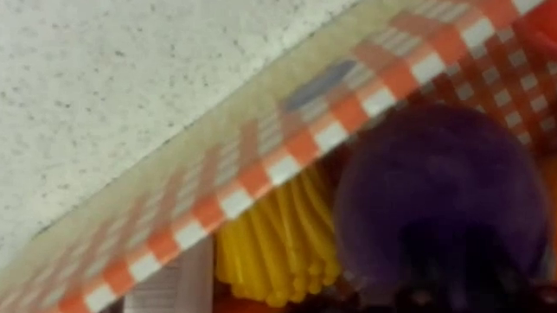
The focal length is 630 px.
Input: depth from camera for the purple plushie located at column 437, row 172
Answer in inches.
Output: 6.3 in.
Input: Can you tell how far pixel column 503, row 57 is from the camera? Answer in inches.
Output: 8.9 in.
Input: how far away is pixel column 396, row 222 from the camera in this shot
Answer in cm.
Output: 16.0 cm.
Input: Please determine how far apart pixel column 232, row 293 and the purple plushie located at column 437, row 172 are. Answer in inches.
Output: 3.4 in.
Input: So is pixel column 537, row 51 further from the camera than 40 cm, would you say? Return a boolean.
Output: False
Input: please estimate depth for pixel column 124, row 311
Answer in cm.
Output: 19.0 cm.
